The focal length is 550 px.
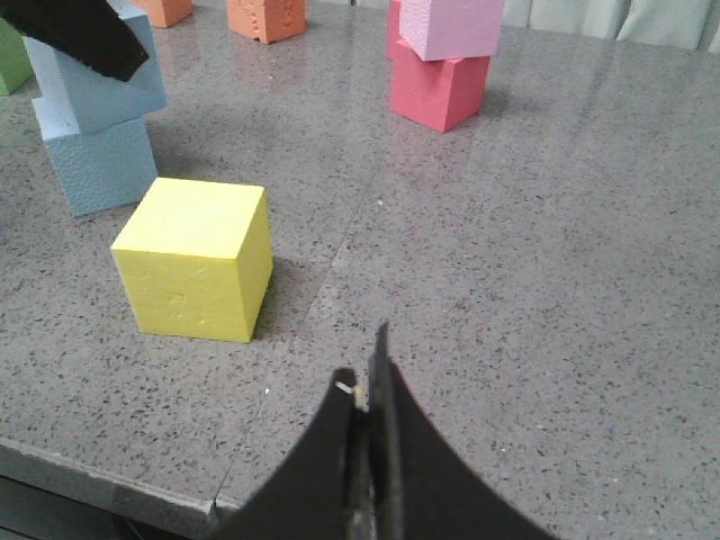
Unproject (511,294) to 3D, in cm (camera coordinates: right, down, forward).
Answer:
(9.4, 2.3, 33.6)

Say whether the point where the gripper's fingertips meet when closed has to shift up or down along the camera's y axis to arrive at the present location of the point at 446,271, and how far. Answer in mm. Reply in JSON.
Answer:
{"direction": "up", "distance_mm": 23}

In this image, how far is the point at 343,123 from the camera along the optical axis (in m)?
0.49

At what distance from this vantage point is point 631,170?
44.4 centimetres

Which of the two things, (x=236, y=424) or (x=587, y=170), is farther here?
(x=587, y=170)

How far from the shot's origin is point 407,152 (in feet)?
1.49

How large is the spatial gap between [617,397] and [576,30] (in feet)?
1.74

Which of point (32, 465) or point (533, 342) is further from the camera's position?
point (533, 342)

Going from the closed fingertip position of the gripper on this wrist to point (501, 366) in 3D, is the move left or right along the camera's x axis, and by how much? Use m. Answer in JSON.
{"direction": "right", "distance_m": 0.074}

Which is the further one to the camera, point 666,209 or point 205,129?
point 205,129

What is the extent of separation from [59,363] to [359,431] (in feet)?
0.81

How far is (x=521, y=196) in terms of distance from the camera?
0.41 m

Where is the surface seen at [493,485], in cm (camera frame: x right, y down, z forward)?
(6.0, 10.1, 24.6)

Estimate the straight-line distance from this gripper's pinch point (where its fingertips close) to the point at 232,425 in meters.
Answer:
0.17

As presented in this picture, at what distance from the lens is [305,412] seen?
0.887ft

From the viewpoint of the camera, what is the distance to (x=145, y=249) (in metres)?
0.26

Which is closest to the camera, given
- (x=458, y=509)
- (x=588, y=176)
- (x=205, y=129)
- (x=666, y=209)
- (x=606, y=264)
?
(x=458, y=509)

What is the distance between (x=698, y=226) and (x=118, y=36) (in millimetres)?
395

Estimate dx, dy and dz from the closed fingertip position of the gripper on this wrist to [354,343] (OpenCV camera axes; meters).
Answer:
(-0.004, 0.016, 0.186)

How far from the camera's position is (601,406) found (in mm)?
279

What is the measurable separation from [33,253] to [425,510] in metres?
0.35

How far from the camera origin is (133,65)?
33.0cm

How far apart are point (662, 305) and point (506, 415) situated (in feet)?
0.44

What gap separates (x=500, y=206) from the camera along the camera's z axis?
402 mm

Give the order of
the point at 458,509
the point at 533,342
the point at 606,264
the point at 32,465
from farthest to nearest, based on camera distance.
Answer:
the point at 606,264 > the point at 533,342 > the point at 32,465 > the point at 458,509

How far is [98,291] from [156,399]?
8.9 centimetres

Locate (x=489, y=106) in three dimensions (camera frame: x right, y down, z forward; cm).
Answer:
(12.4, -14.0, 51.9)
